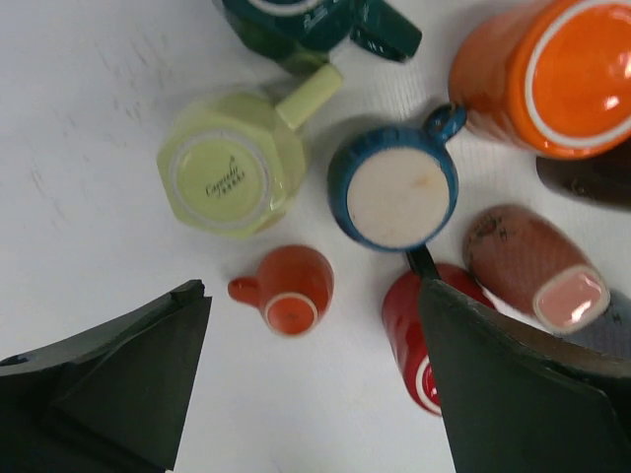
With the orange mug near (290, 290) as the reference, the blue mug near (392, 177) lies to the right in the picture.
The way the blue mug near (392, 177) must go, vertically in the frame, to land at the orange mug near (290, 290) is down.
